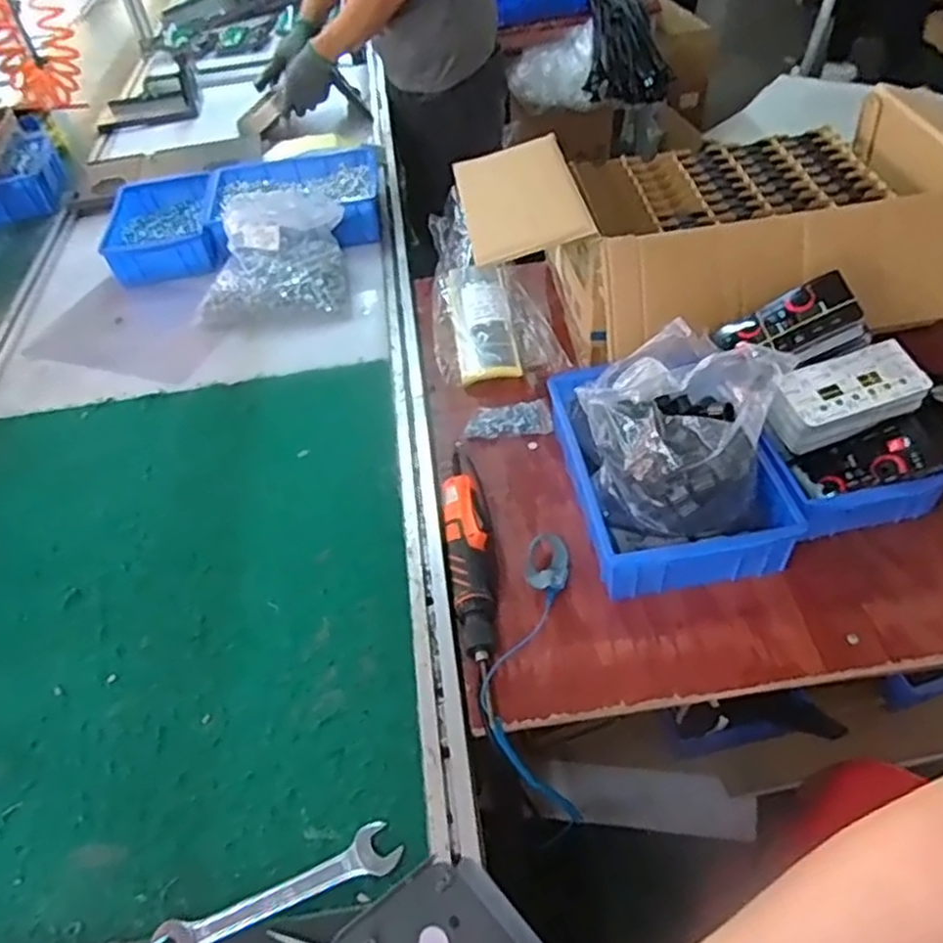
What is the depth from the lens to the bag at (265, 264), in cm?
115.5
